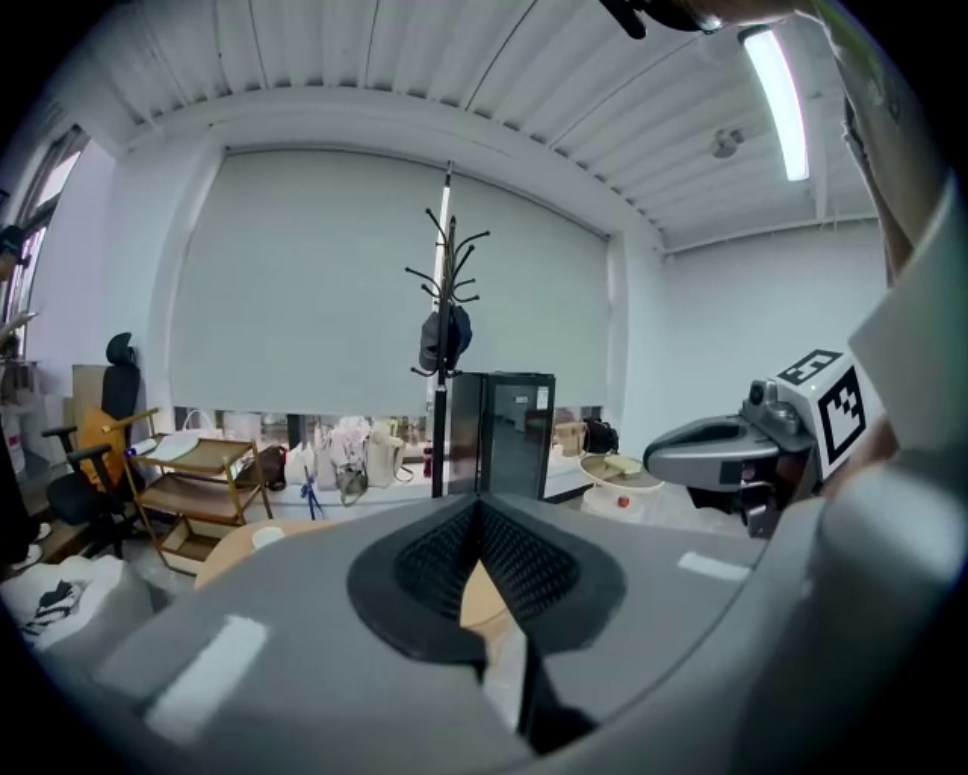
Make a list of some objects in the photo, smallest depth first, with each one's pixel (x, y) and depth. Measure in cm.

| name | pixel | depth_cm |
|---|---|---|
| black coat rack | [456, 255] | 91.4 |
| dark baseball cap | [459, 327] | 91.9 |
| white tote bag | [300, 460] | 101.4 |
| white tote bag | [322, 445] | 105.0 |
| white tote bag | [384, 451] | 118.6 |
| white roller blind | [540, 274] | 173.6 |
| black bag | [601, 438] | 189.7 |

